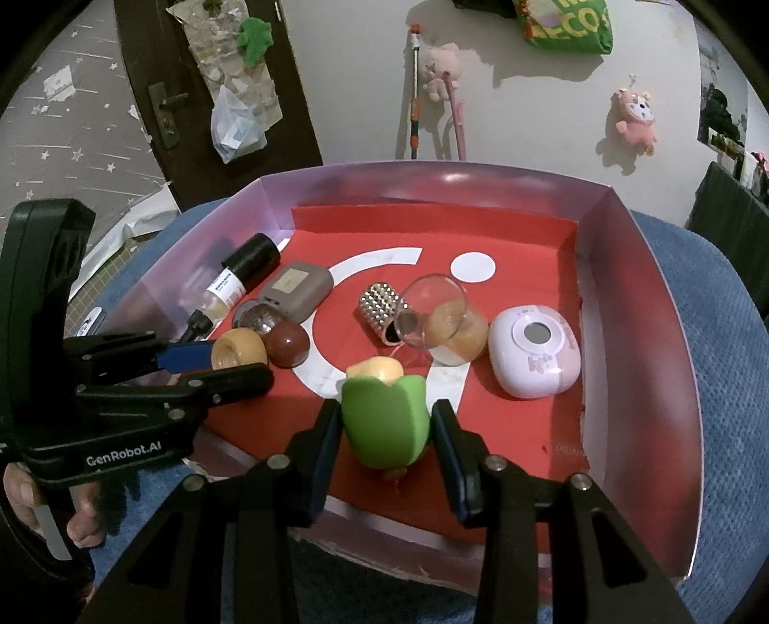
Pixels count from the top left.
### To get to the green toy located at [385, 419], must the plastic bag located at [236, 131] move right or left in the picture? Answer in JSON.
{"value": "right"}

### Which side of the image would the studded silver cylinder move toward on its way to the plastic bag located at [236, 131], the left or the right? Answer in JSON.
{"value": "left"}

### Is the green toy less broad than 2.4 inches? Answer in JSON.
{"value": true}

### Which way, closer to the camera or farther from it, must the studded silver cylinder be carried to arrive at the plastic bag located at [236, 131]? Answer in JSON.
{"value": "farther"}

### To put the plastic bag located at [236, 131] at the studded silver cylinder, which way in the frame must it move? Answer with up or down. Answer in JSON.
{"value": "down"}

